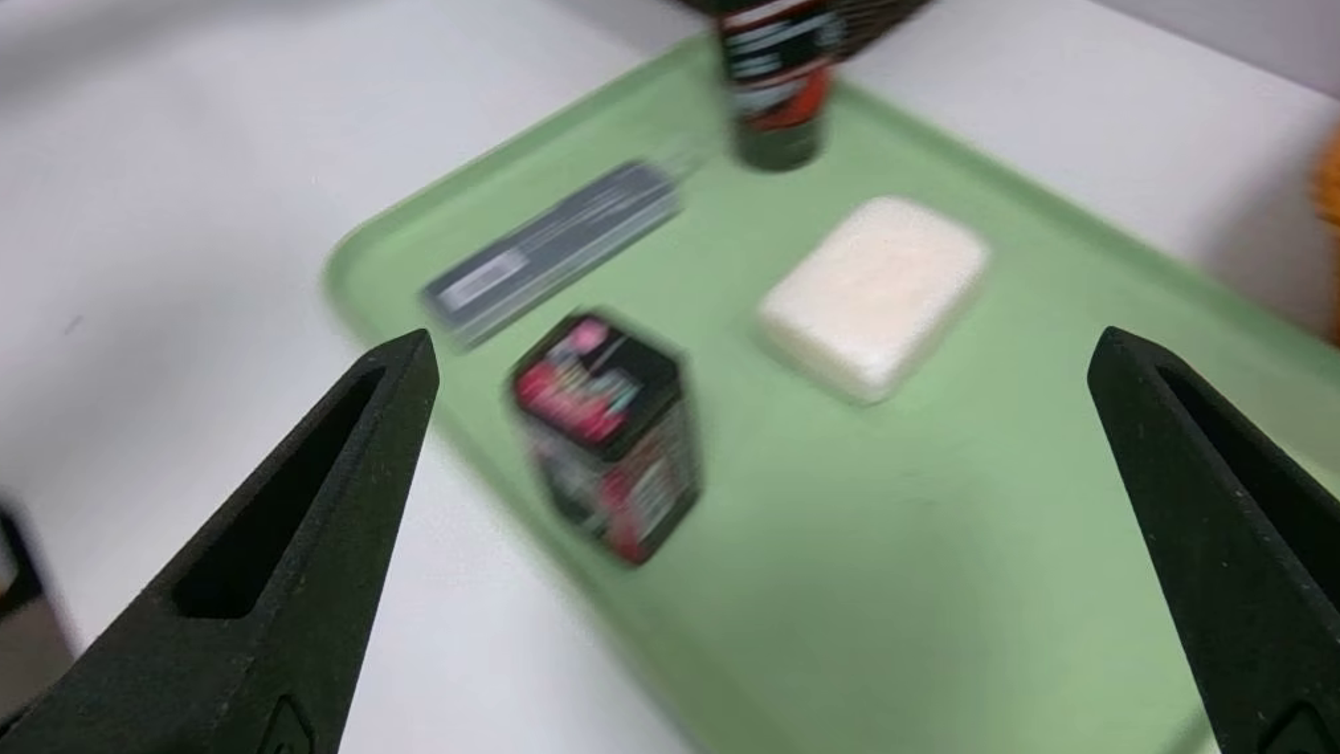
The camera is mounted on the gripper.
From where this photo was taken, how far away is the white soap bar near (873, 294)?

33.5 cm

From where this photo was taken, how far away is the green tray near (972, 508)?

31.0 cm

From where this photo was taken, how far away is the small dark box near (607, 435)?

24.1 cm

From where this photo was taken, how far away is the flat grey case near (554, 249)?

38.1 cm

